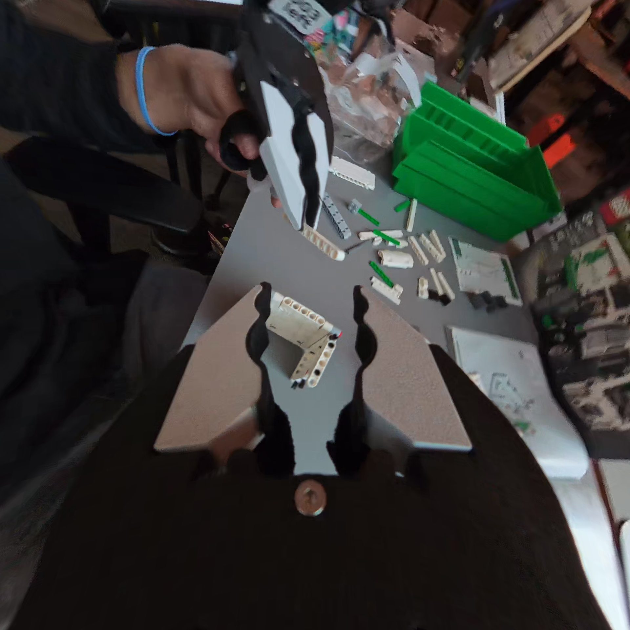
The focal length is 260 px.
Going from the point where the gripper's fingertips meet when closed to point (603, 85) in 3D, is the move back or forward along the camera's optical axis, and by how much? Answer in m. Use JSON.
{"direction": "forward", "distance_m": 2.388}

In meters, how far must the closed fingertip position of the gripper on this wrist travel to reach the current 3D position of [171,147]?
0.290

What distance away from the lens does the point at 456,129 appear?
1.822ft

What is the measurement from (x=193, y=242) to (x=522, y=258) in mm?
1070

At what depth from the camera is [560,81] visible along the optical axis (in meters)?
3.697

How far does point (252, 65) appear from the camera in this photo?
183 mm

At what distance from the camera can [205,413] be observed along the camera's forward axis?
0.069 m

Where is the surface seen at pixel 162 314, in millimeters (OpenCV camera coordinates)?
(-230, -1, 399)

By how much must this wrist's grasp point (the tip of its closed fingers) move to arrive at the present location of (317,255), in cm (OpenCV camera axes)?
(0.5, -6.9, 22.1)

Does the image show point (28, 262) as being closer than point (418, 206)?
Yes

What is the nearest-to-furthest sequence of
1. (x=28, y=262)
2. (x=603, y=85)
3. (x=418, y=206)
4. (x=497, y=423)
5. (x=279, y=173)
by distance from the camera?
(x=497, y=423), (x=279, y=173), (x=28, y=262), (x=418, y=206), (x=603, y=85)

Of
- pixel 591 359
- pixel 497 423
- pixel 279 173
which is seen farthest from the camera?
pixel 591 359

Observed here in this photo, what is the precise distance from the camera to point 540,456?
333mm

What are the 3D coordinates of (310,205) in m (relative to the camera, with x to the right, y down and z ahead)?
(-0.004, -0.088, 0.214)

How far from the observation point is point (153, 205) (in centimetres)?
37.1

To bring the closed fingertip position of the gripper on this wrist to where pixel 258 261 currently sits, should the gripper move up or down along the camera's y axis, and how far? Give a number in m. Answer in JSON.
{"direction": "up", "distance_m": 0.053}

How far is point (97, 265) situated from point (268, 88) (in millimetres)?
333

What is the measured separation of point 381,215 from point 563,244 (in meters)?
0.307

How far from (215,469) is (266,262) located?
296 mm

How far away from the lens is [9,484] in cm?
24.1

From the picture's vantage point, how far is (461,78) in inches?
41.41

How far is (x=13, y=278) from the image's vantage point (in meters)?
0.240

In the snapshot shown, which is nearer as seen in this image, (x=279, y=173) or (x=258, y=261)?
(x=279, y=173)

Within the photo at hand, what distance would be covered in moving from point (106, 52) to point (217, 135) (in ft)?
0.426

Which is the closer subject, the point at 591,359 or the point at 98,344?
the point at 98,344

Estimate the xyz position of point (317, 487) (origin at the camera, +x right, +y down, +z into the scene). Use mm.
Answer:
(0, 34, 52)

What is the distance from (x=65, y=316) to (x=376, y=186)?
0.494 m
